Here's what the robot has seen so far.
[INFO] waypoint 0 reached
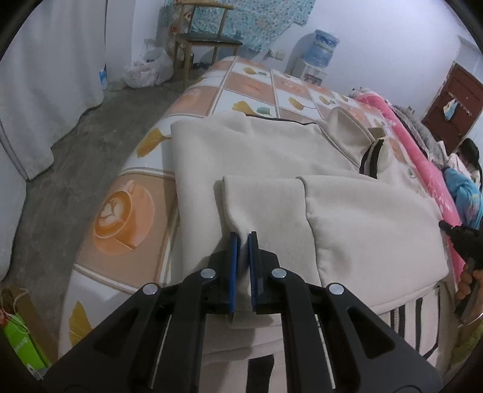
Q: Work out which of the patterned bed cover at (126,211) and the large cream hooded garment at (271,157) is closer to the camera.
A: The patterned bed cover
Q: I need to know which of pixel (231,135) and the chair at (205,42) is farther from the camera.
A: The chair at (205,42)
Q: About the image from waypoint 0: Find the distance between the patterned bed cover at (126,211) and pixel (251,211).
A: 9.5cm
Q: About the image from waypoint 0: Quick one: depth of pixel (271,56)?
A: 147.4cm
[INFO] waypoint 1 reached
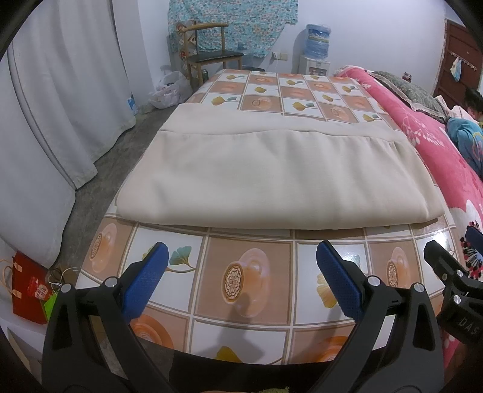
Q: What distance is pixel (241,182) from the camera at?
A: 20.8cm
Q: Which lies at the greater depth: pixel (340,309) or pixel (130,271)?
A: Pixel (340,309)
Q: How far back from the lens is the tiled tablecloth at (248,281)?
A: 17.1cm
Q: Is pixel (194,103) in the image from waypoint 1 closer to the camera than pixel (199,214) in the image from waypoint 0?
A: No
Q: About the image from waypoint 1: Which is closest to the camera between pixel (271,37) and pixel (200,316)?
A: Pixel (200,316)
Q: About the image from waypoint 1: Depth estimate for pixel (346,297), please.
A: 6.4cm
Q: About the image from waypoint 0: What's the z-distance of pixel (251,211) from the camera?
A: 12.9cm
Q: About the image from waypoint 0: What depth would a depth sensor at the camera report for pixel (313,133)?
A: 23.0cm
